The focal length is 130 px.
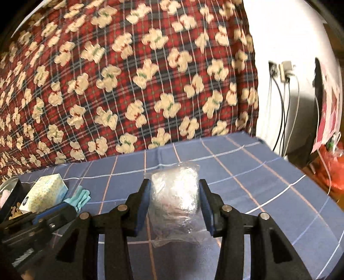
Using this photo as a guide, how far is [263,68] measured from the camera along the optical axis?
0.375 metres

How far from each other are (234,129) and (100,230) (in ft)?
1.613

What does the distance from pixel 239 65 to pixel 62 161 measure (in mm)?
706

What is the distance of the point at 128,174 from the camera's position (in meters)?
0.301

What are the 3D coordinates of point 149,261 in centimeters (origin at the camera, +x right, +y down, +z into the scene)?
(-3.0, 14.2, 11.9)

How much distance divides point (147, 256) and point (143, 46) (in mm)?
453

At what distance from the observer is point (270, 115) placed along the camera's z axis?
466 millimetres

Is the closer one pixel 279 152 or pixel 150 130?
pixel 150 130

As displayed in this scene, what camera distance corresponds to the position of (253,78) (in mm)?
344

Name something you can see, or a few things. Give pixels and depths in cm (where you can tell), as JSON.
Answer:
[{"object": "teal cloth", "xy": [79, 198], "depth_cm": 21.0}, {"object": "red bag", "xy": [335, 168]}]

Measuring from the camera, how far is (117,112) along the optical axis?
351mm

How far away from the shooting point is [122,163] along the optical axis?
35.1 cm

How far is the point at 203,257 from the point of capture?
0.387 ft

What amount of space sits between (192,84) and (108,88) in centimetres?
23.9

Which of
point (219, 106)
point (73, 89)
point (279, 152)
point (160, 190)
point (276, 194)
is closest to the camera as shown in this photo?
point (160, 190)

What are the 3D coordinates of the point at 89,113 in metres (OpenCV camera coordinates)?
(-0.246, -0.103, 0.320)

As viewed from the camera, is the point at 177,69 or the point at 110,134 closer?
the point at 177,69

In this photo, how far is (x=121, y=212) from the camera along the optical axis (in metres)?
0.072
